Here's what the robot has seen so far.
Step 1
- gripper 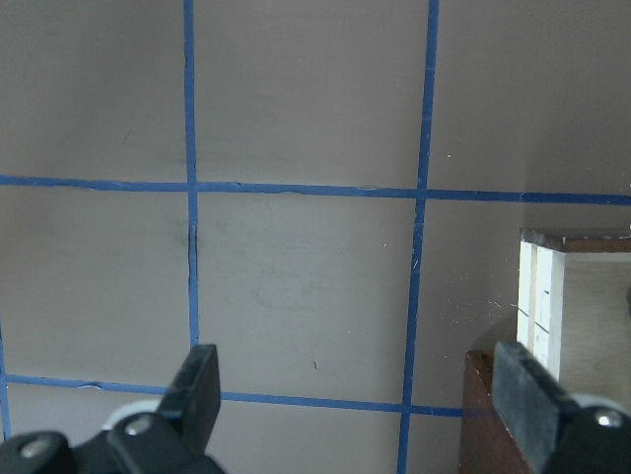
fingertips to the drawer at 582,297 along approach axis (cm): 19
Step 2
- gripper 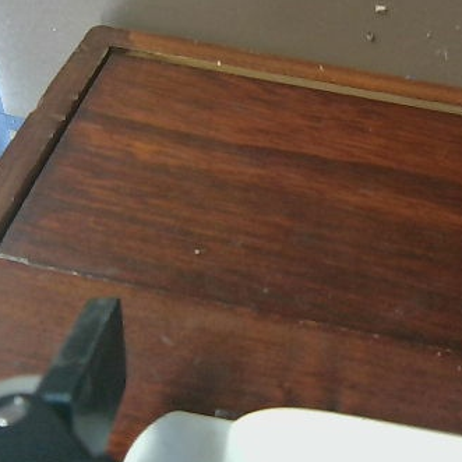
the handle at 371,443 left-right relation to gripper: right
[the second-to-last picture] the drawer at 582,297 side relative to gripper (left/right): right
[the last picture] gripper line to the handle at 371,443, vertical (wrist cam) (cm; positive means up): -3
